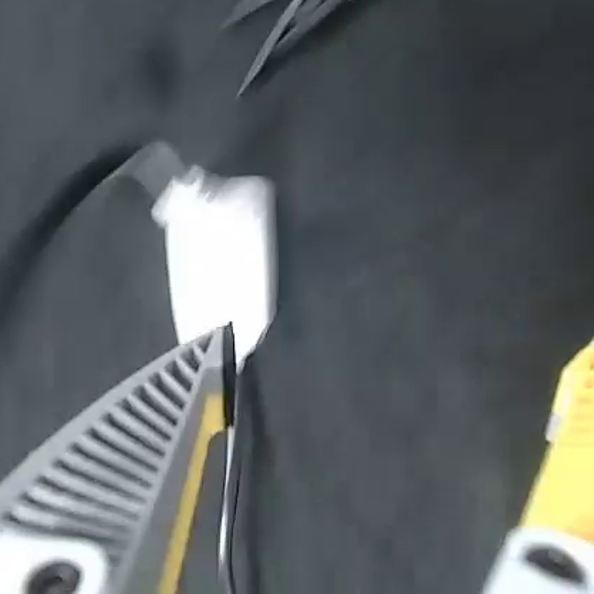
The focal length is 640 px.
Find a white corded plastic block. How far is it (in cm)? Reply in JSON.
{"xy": [220, 262], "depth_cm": 23.1}
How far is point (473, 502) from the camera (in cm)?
21.7
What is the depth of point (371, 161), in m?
0.215
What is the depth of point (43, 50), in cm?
24.2
